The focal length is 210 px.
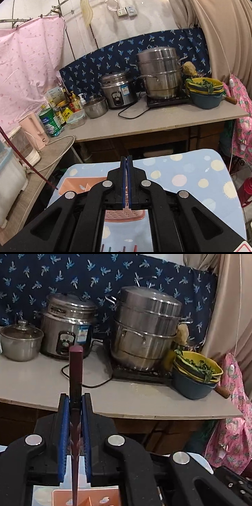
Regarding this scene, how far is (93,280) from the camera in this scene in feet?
3.242

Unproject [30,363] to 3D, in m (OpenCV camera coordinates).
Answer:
(-0.383, -0.060, 0.788)

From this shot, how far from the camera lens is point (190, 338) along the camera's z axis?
3.874 feet

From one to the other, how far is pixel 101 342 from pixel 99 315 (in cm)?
16.2

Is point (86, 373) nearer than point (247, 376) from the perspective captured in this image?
Yes

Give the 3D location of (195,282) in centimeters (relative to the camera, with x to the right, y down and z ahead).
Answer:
(43.5, -53.5, 108.8)

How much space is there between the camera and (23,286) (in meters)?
0.932

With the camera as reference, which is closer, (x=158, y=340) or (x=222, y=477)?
(x=222, y=477)

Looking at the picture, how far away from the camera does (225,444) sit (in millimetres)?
983

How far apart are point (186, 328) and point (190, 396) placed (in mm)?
344

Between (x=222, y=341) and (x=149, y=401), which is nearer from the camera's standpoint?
(x=149, y=401)

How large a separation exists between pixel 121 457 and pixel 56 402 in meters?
0.605

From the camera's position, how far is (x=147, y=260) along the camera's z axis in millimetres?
997

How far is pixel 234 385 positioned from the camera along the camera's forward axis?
3.520ft

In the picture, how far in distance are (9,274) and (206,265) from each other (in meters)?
1.160

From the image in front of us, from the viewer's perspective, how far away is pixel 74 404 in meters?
0.112

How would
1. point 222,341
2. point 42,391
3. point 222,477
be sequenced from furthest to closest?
point 222,341
point 42,391
point 222,477

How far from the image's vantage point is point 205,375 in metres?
0.806

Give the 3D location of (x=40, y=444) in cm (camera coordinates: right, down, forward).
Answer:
(-3.2, 2.6, 7.4)

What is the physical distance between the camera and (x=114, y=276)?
1003 millimetres

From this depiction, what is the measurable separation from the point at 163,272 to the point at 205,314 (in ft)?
1.143

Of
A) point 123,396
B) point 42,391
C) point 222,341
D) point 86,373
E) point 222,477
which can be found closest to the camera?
point 222,477

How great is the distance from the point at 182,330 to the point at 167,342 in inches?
6.93
